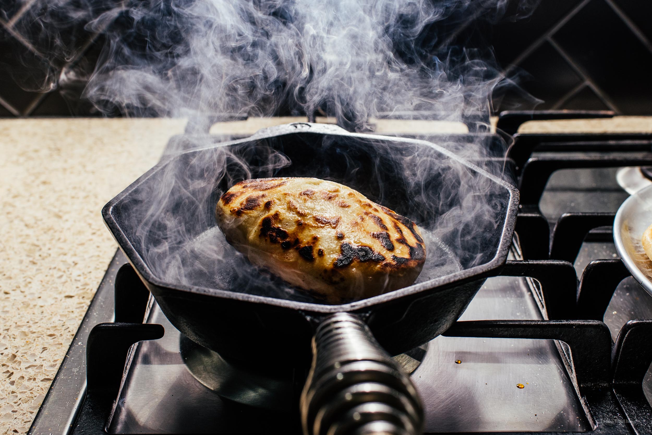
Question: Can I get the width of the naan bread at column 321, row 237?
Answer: 77mm.

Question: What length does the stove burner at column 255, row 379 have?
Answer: 147mm.

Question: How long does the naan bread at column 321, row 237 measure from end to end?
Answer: 149mm.

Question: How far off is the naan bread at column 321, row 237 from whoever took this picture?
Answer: 369mm.

